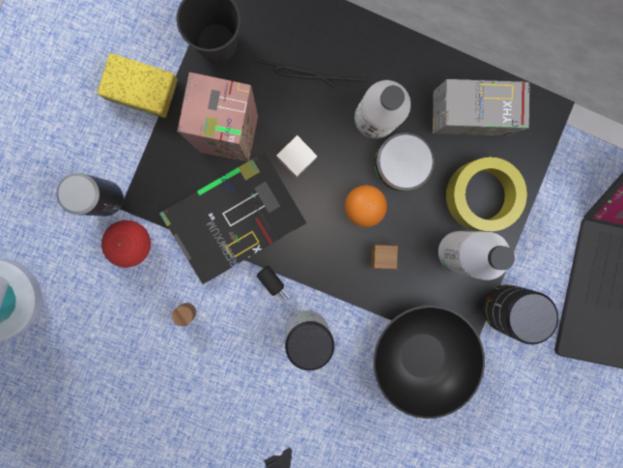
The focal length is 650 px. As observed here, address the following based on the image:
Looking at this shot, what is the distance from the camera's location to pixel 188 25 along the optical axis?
2.950 feet

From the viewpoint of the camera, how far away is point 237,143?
2.474 feet

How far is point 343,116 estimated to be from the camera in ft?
3.185

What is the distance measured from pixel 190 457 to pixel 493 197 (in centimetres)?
60.1

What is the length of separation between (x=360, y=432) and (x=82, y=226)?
1.692 ft

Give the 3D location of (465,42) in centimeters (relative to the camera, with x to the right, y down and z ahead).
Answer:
(37.2, -46.5, 155.3)

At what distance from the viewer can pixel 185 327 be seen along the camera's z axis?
3.168 ft

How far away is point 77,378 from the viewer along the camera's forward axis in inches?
37.78

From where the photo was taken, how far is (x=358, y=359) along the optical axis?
97.7 centimetres

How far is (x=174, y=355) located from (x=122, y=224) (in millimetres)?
210

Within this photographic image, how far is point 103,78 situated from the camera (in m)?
0.915

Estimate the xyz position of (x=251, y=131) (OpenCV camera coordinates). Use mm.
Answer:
(-83, -143, 897)

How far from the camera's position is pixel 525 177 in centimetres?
98.4

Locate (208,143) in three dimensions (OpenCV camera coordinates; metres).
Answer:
(-0.130, -0.114, 0.816)

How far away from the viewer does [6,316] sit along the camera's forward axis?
0.905 metres

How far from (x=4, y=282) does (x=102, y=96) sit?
287 millimetres
